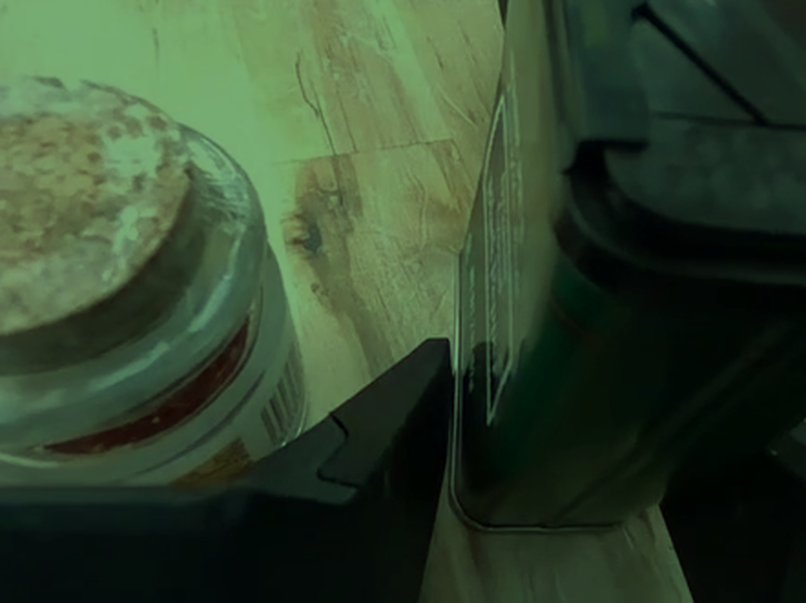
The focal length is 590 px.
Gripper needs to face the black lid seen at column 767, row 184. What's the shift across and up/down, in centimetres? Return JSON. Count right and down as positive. {"right_cm": 0.8, "down_cm": -4.7}
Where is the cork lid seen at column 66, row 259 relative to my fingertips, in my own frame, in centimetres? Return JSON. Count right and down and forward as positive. {"right_cm": -4.5, "down_cm": -4.0, "forward_cm": -5.0}
